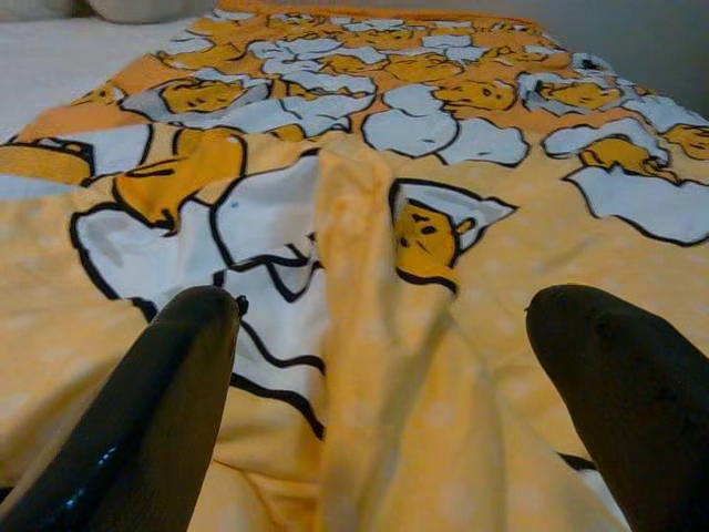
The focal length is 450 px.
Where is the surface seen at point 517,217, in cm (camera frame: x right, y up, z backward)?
(12.2, 3.4, -33.8)

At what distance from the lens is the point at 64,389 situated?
0.571ft

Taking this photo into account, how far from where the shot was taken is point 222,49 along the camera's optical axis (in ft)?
2.579

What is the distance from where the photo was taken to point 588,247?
0.309 m

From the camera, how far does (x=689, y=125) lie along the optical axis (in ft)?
1.693

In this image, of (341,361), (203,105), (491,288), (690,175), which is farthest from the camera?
(203,105)

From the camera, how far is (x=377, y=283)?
20.3cm

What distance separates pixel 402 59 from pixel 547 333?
77.6cm

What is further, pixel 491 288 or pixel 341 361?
pixel 491 288

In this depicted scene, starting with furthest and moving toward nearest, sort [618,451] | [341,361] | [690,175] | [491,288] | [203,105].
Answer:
[203,105] > [690,175] > [491,288] > [341,361] > [618,451]

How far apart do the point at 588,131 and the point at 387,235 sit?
0.380 metres

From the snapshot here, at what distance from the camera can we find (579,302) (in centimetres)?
8.7

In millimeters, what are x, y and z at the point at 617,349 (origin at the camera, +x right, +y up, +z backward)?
(44, -14, -75)

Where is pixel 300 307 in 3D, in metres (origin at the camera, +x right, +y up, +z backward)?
(-0.028, -0.023, -0.235)

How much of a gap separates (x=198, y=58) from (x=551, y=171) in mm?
603

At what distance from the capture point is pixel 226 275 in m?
0.238

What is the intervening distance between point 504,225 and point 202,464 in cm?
29.2

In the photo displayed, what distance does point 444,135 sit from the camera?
0.480 meters

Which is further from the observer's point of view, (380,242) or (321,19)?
(321,19)

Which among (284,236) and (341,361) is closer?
(341,361)

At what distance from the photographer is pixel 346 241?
23.3 cm

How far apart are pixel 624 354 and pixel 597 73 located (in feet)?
2.593
